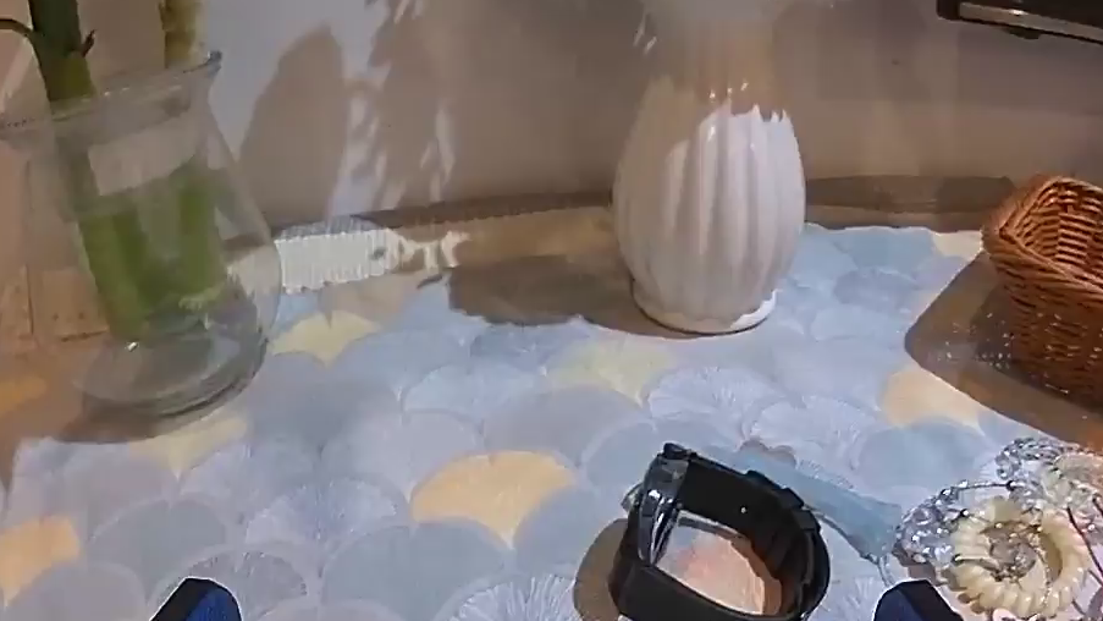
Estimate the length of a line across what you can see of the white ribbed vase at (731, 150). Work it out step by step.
Real size ≈ 8.1 cm
Opposite edges: (623, 150), (798, 150)
Size in the image = 798 - 623 = 175 px
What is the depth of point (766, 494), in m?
0.233
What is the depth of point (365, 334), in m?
0.376
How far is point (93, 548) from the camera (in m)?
0.246
